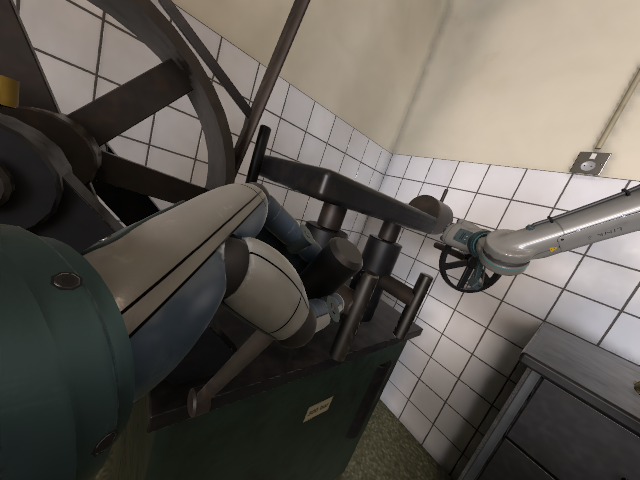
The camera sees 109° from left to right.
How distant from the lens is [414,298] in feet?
2.05

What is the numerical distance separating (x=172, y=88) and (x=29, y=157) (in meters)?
0.31

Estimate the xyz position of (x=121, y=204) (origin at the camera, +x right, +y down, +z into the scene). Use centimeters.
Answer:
(-52.7, -9.4, 60.5)

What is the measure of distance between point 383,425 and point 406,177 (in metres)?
1.47

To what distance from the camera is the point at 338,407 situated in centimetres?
69.4

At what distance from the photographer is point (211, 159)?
0.53 meters

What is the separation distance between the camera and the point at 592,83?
3.043ft

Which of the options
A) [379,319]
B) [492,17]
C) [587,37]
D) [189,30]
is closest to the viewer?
[189,30]

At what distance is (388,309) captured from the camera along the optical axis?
0.90 meters

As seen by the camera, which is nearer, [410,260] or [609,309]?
[609,309]

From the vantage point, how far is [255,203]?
106 mm

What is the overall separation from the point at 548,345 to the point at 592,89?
3.459 ft

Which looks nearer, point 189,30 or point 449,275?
point 189,30

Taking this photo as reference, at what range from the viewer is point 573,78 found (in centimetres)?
97.0

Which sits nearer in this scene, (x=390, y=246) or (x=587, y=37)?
(x=390, y=246)

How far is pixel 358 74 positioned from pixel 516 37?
78.8 centimetres

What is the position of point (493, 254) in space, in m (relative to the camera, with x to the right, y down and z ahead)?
(0.334, 0.028, 0.439)

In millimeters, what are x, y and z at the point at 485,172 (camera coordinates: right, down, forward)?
(844, -344, 1163)

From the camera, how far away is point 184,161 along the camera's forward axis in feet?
2.95

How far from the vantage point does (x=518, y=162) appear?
3.523ft

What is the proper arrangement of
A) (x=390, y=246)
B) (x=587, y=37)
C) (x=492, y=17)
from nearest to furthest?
(x=390, y=246)
(x=587, y=37)
(x=492, y=17)

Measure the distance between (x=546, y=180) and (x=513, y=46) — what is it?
0.73 meters

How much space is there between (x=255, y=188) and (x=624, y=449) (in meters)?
0.82
